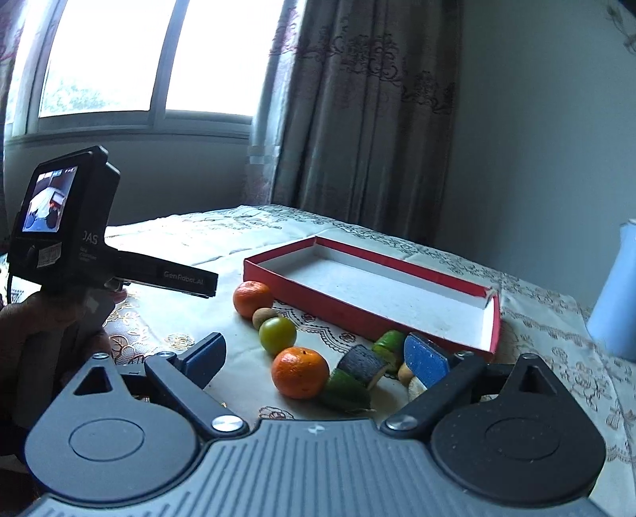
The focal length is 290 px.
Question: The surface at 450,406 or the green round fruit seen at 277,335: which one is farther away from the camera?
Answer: green round fruit seen at 277,335

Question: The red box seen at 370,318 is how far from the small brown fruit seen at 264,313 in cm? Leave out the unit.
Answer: 10.5

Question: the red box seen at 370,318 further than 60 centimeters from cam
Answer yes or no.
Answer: no

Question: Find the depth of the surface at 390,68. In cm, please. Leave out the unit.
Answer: 92.4

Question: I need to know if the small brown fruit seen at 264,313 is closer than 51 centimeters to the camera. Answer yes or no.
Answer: yes

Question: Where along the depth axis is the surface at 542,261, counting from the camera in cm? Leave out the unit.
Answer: 91.2

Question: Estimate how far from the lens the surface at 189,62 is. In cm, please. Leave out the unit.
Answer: 82.2

